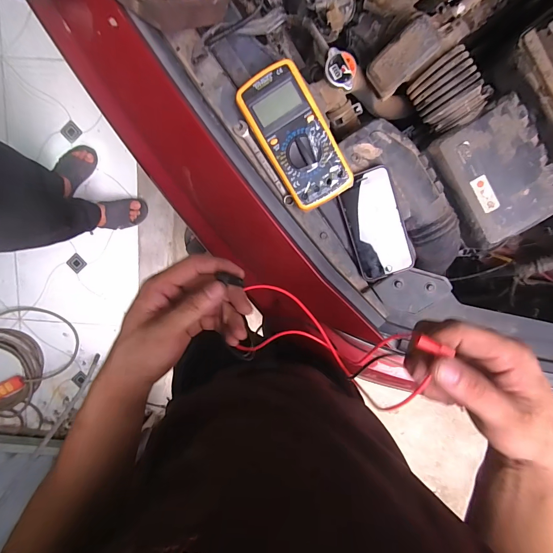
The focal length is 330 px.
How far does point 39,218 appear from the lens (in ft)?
3.117

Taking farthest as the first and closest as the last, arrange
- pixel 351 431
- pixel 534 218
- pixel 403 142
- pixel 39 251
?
pixel 39 251, pixel 534 218, pixel 403 142, pixel 351 431

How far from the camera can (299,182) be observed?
1.513 ft

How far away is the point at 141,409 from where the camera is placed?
33.0 cm

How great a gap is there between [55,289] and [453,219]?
1.456m

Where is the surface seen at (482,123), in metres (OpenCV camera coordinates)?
(0.317, -0.235, 0.510)

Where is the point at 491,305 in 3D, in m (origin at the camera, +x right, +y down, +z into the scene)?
(0.437, 0.059, 0.675)

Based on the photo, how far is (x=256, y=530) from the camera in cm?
29.3

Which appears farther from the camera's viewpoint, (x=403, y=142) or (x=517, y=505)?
(x=403, y=142)

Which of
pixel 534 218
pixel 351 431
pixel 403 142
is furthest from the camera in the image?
pixel 534 218

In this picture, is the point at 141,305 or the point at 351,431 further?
the point at 351,431

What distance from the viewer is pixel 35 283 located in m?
1.352

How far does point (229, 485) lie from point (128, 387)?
0.426ft

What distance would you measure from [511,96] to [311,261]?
0.407 metres

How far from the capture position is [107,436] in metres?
0.311

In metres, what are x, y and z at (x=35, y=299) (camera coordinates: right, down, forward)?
(-0.988, 0.093, 1.362)

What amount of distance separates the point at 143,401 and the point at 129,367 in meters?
0.056

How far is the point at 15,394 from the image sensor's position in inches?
55.46

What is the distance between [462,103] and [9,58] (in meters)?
1.656

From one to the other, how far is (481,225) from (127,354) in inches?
22.17

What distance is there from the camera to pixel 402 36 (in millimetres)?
490

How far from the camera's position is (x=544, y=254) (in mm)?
629

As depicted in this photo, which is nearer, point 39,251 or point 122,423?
point 122,423
